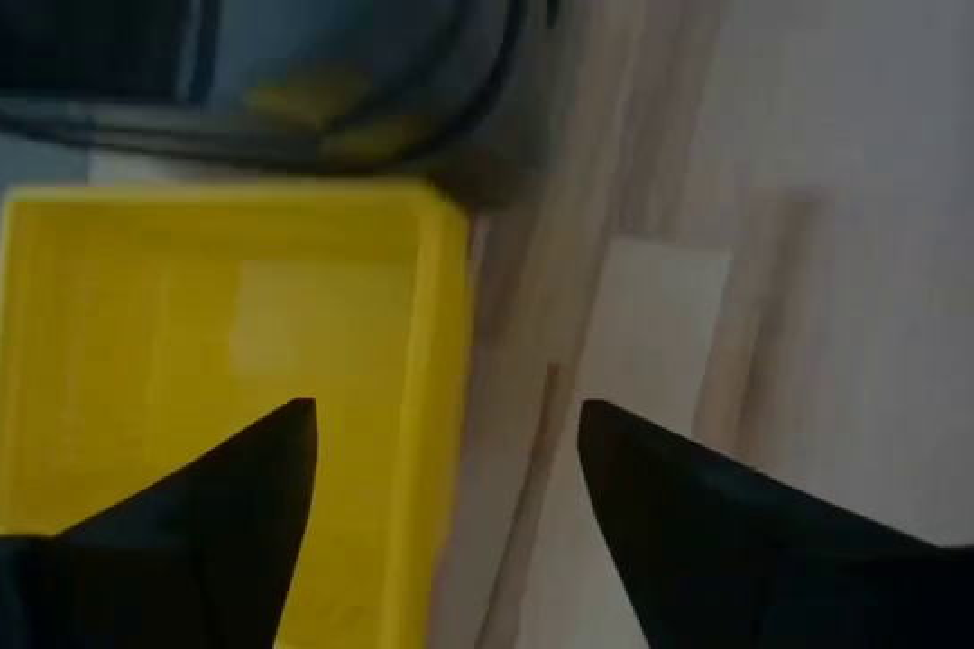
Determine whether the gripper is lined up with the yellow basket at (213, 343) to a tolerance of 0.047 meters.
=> no
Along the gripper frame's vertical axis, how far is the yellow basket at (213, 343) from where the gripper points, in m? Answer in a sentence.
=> It's 0.034 meters down in the gripper's frame.
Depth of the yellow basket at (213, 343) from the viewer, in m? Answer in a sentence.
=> It's roughly 0.246 meters from the lens.
